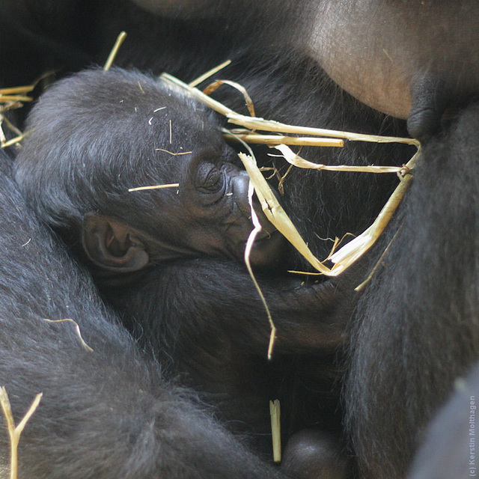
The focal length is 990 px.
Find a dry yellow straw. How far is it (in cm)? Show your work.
Pixel: (275, 429)
Opposite edges: (275, 400), (277, 462)
Span in pixels = sqrt((277 - 275)^2 + (462 - 400)^2) = 62 px
Actual span ≈ 3.6 cm
Distance from the camera = focal length * actual span / span in pixels = 990 * 3.6 / 62 = 57.5 cm
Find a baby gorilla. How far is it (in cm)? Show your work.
Pixel: (181, 246)
Opposite edges: (55, 84), (343, 471)
Span in pixels = sqrt((343 - 55)^2 + (471 - 84)^2) = 482 px
Actual span ≈ 28.5 cm
Distance from the camera = focal length * actual span / span in pixels = 990 * 28.5 / 482 = 58.5 cm
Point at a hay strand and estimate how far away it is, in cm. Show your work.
Pixel: (312, 165)
Opposite edges: (275, 147), (400, 171)
Span in pixels = sqrt((400 - 275)^2 + (171 - 147)^2) = 127 px
Actual span ≈ 7.1 cm
Distance from the camera = focal length * actual span / span in pixels = 990 * 7.1 / 127 = 55.3 cm
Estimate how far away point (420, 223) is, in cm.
47.1
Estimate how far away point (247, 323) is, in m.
0.57
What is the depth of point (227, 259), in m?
0.59
